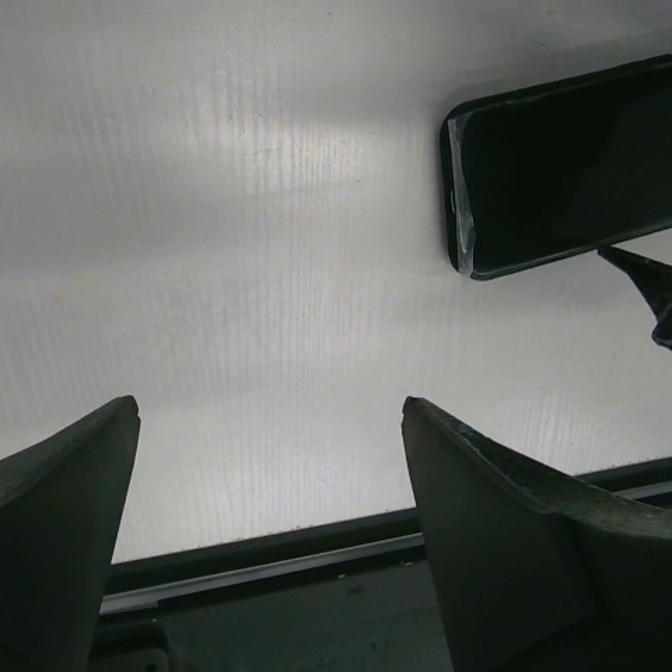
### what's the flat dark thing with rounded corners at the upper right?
It looks like a smartphone with its screen off.

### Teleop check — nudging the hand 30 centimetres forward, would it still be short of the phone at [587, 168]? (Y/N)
N.

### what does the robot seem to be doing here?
It looks like the open gripper is over a pale surface, possibly about to pick up the item lying there.

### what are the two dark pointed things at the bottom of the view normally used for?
They're gripper fingers, used for grasping and holding objects.

